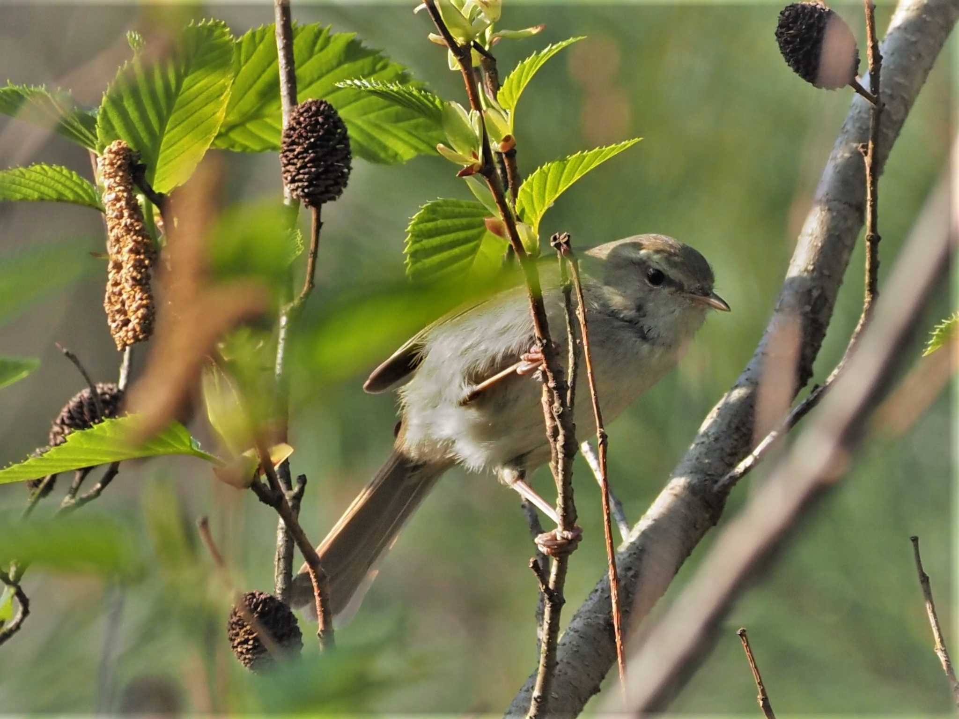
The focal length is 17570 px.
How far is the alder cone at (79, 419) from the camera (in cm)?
395.3
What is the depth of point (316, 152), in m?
3.91
